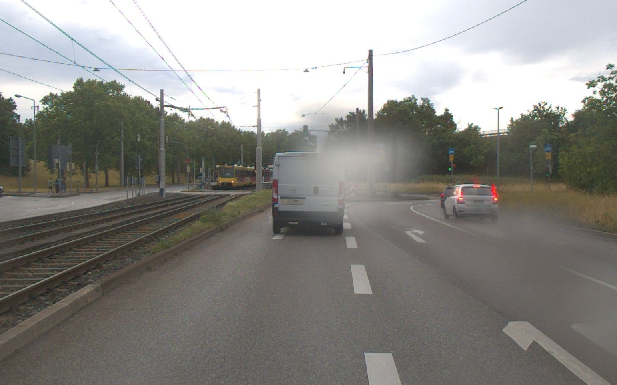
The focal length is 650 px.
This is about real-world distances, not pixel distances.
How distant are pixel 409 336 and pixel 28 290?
515 centimetres

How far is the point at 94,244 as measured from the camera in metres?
16.6

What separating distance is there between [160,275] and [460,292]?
14.9ft

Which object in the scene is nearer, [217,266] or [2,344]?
[2,344]

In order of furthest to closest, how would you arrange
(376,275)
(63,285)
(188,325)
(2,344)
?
(376,275), (63,285), (188,325), (2,344)

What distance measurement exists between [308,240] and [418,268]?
18.0 feet

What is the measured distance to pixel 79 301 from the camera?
7347 millimetres

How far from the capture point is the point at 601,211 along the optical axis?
2155 centimetres

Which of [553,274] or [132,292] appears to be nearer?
[132,292]

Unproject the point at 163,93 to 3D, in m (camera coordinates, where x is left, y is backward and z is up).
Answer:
(12.45, -55.23, 8.14)

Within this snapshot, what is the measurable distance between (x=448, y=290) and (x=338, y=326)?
2.84 meters

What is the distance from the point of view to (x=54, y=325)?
6.49 meters

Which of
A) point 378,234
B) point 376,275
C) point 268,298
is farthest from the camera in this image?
point 378,234

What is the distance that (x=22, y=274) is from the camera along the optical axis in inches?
443

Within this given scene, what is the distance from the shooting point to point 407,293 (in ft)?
29.3

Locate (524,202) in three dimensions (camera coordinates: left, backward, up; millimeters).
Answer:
(-10480, -31401, -462)

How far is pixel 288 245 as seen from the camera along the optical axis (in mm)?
15285

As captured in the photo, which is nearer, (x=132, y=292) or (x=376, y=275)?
(x=132, y=292)

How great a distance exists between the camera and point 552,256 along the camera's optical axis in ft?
44.8

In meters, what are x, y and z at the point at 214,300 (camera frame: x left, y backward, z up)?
(1.18, -8.19, -1.29)

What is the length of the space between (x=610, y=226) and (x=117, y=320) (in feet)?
54.9

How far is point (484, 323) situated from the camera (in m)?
7.10

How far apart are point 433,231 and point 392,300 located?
12.5 m
